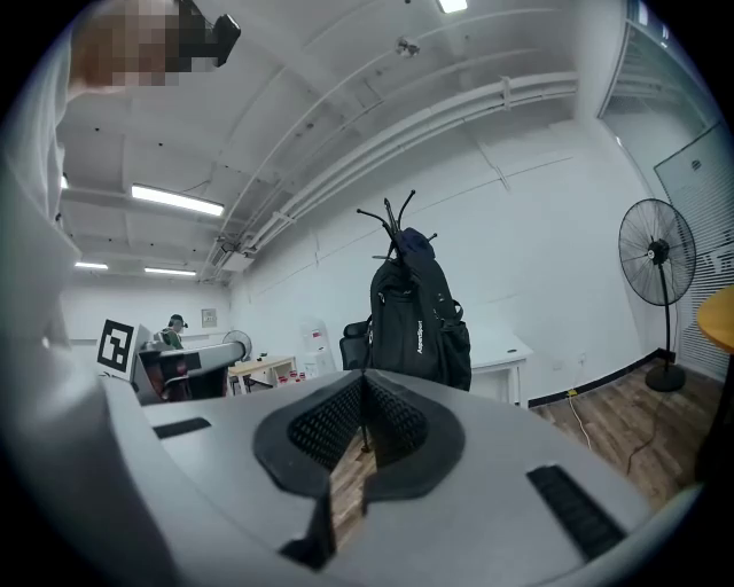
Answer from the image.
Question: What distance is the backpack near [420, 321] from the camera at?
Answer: 0.52 m.

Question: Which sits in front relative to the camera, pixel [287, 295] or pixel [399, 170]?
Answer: Pixel [399, 170].

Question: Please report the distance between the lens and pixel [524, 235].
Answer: 1.16 m.

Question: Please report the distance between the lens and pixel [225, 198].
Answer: 2.29 m.

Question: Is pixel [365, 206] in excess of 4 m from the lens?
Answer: No.

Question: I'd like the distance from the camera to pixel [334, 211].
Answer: 2.34 m.

